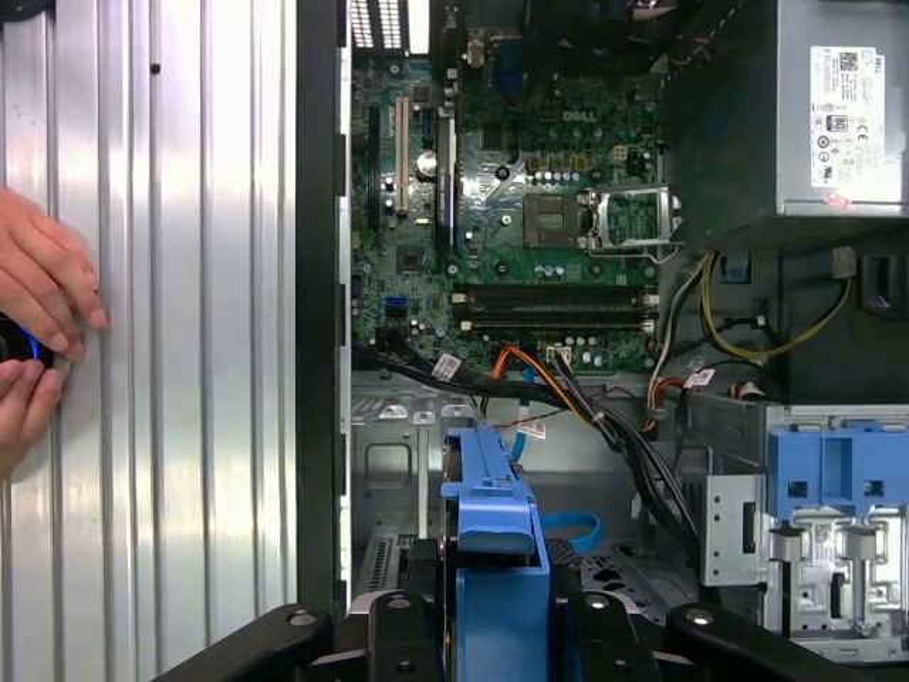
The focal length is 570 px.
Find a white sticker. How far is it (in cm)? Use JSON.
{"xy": [847, 74], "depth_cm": 30.8}
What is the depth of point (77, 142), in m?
0.44
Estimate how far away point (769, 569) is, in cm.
30.7
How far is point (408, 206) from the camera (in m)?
0.44
